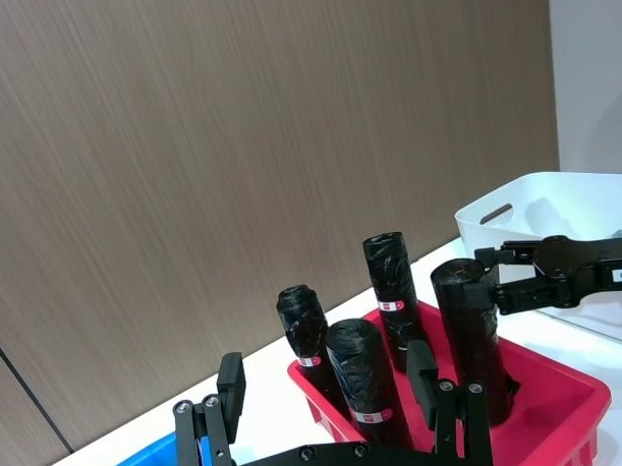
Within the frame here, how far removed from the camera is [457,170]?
0.73 meters

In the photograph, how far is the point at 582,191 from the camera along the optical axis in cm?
57.7

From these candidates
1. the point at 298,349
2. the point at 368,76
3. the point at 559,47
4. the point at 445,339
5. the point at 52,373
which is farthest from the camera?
the point at 559,47

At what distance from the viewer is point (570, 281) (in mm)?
281

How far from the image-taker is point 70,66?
1.444 feet

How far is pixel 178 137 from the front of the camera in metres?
0.51

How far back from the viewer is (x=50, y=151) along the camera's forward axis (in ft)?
1.47

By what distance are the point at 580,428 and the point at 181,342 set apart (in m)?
0.46

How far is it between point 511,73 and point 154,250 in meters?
0.69

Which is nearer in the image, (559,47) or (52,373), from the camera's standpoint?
(52,373)

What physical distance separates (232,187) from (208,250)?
9.3 centimetres

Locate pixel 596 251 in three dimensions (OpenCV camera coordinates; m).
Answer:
(0.213, 0.014, 0.298)

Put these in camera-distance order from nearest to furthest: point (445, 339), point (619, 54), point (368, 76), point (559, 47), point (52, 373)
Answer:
point (445, 339), point (52, 373), point (368, 76), point (619, 54), point (559, 47)

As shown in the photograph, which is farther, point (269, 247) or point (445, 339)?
point (269, 247)

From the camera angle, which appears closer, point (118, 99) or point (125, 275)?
point (118, 99)

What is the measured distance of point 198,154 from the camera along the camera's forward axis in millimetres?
520

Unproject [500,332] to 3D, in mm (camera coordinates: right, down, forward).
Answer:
(236, 124, 500)

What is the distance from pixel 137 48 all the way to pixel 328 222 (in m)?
0.35

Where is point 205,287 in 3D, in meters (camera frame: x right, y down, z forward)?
(-0.148, 0.076, 0.561)

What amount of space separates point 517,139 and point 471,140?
0.12 m

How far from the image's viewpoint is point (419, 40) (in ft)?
2.08

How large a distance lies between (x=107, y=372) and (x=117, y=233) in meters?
0.19

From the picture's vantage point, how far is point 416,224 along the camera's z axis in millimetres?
710
